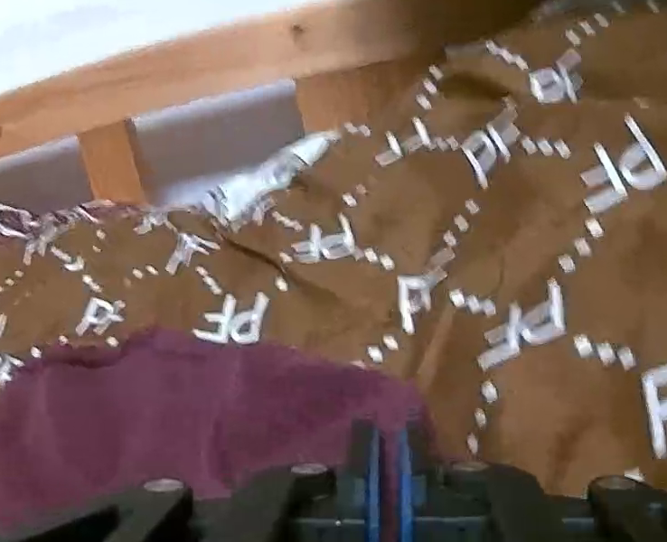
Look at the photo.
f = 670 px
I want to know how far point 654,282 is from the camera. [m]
Around 0.190 m
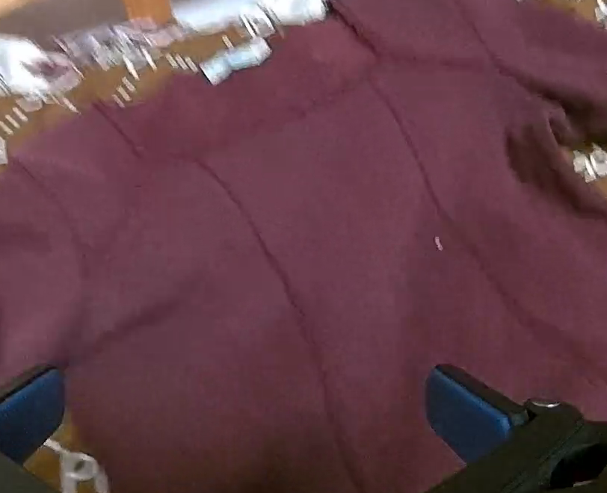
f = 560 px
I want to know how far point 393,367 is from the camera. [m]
Around 0.273 m
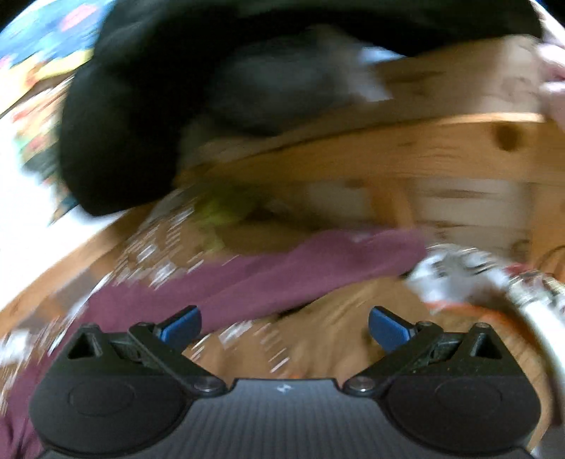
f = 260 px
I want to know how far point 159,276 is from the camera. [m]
Around 0.337 m
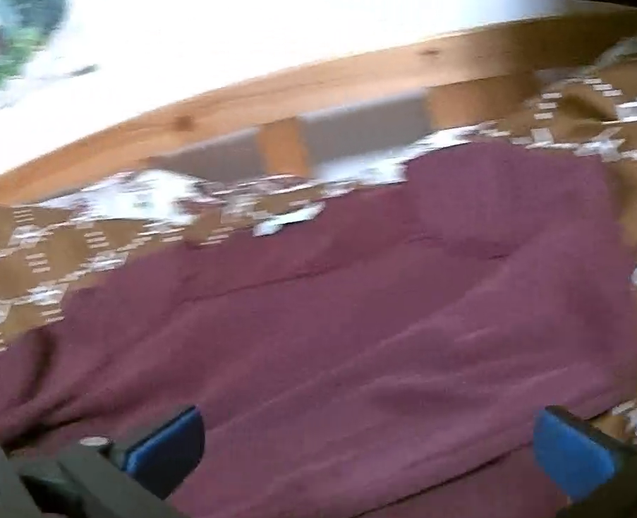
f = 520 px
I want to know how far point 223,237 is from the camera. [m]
Around 0.483 m
